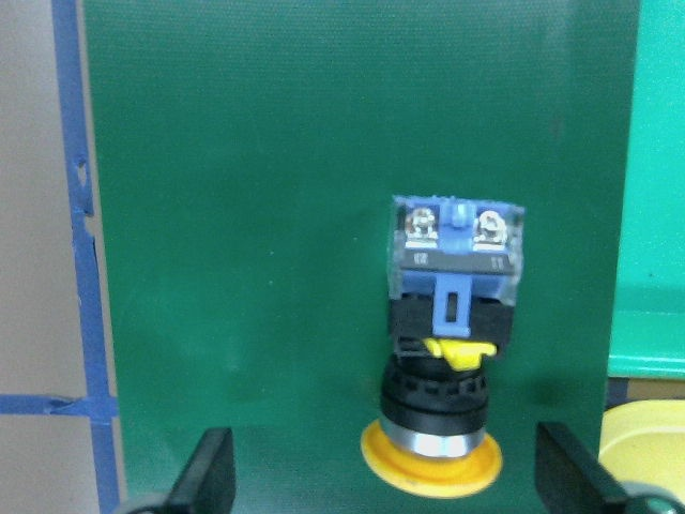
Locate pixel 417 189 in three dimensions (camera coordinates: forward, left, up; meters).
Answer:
(0.140, -0.021, 0.019)

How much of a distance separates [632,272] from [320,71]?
0.165 meters

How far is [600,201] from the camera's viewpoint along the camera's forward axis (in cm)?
14.0

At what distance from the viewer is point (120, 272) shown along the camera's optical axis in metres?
0.143

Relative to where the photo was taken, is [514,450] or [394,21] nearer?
[394,21]

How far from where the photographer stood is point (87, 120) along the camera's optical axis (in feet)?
0.679

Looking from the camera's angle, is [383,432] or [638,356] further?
[638,356]

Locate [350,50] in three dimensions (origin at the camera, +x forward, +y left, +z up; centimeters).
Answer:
(13.4, -0.2, 5.5)

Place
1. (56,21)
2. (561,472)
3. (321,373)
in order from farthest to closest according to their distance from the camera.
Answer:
(56,21) > (321,373) > (561,472)

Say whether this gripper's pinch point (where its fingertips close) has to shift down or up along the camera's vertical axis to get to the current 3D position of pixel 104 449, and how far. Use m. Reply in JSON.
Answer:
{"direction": "down", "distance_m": 0.032}

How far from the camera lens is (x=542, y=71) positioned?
134mm

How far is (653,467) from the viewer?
0.765 ft

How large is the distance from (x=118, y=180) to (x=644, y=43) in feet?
0.671

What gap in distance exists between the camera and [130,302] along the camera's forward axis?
145 millimetres

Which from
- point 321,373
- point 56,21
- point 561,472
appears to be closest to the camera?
point 561,472

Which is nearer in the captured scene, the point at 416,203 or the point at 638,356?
the point at 416,203

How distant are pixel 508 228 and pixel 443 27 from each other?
56 mm

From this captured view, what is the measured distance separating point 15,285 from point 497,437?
20.8cm

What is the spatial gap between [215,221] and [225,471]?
0.069 m

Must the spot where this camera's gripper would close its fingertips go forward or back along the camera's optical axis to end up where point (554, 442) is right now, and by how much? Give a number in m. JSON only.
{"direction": "back", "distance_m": 0.029}

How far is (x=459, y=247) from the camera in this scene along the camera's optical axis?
0.124 meters

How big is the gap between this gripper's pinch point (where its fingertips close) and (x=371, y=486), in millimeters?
15

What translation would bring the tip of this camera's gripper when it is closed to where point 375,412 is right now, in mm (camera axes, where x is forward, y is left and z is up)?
(-8, 2, 10)

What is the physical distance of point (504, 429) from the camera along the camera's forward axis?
153mm

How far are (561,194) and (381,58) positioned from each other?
0.205 feet

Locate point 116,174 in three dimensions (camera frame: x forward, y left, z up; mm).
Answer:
(138, 64, 23)

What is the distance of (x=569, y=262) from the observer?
0.471ft
